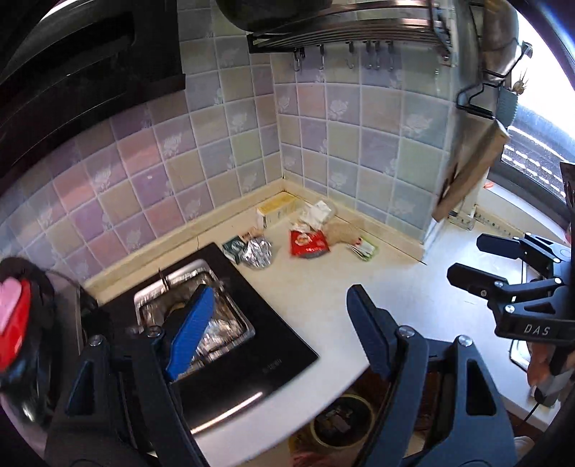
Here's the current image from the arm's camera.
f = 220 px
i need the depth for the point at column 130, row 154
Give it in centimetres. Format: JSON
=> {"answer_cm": 46.5}
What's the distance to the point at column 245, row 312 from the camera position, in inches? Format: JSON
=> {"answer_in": 19.5}
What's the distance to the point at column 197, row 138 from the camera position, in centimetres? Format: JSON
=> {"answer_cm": 57.7}
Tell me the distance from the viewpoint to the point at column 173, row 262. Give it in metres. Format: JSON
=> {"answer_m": 0.636}
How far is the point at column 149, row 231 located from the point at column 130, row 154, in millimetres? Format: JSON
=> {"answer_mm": 248}
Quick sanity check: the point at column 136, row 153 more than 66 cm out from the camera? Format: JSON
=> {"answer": false}
